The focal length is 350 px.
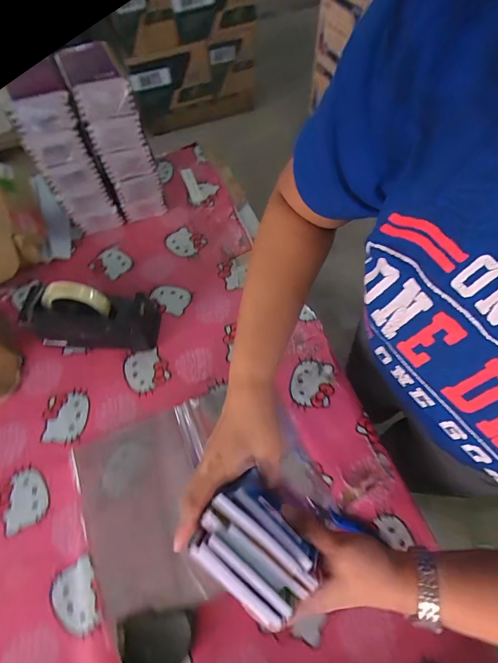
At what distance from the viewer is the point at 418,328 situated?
250mm

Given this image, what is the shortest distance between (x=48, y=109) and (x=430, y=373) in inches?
25.10

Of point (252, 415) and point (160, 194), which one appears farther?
point (160, 194)

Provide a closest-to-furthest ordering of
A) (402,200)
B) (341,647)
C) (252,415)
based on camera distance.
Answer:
(402,200)
(252,415)
(341,647)

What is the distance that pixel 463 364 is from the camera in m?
0.236

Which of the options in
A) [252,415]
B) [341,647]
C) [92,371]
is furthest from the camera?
[92,371]

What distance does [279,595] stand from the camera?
277 mm

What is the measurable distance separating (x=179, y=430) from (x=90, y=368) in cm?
19.3

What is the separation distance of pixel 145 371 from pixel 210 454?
0.303 m

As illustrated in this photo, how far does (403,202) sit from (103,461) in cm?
53.5

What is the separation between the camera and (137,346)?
608 mm

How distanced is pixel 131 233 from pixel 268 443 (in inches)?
22.80

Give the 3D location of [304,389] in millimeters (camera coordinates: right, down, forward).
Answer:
(91, 97, 586)

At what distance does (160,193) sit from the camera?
0.729 m

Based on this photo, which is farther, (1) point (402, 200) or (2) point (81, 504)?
(2) point (81, 504)

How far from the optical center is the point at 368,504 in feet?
1.661

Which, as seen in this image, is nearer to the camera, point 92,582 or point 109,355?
point 92,582

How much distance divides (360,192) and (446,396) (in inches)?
6.55

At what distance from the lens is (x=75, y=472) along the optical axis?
0.529 meters

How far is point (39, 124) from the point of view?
54.9 cm

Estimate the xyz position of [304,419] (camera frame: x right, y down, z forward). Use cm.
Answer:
(8.7, 13.9, 55.8)

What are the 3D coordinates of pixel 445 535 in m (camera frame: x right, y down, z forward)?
(0.577, 0.601, 1.050)

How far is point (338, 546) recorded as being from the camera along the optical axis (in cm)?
30.4
